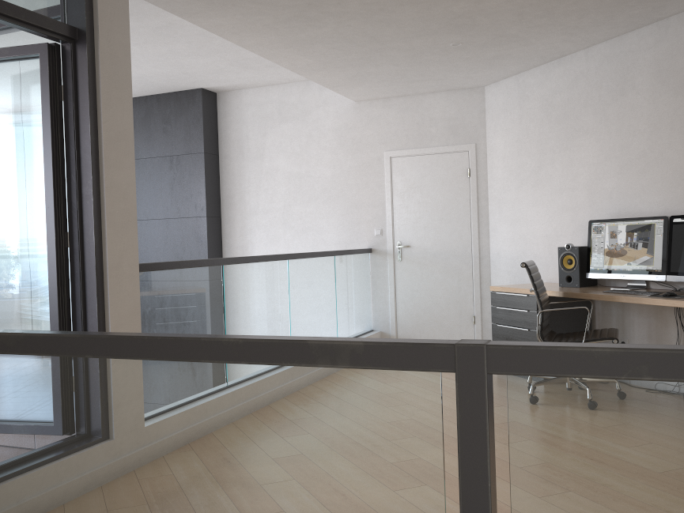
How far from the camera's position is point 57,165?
3567mm

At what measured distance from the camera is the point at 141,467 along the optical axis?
1.49 m

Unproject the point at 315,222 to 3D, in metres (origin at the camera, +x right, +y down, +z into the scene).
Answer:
(-0.30, -0.38, 7.86)

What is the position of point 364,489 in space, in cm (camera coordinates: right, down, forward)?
(4, 43, 130)

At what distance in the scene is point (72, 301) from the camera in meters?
3.61

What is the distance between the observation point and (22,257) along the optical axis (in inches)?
143

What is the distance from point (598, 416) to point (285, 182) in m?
7.01

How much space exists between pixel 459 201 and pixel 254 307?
2911mm

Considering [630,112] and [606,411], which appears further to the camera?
[630,112]

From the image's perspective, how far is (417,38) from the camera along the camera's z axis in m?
5.30

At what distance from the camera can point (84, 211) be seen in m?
3.58

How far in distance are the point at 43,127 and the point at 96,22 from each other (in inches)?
24.0

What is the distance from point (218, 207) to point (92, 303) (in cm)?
476

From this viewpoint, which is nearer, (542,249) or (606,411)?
(606,411)

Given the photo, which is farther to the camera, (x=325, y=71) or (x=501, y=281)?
(x=501, y=281)

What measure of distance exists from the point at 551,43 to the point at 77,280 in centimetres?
405

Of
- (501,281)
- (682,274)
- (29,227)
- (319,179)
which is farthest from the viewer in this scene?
(319,179)

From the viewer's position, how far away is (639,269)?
5186mm

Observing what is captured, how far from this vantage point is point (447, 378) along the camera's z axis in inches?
234

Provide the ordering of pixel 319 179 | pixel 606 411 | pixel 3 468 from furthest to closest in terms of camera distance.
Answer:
1. pixel 319 179
2. pixel 3 468
3. pixel 606 411

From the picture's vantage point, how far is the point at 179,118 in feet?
26.6

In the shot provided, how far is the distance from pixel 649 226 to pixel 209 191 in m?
4.81

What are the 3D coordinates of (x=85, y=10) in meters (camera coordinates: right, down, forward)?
(-1.31, -1.25, 3.53)
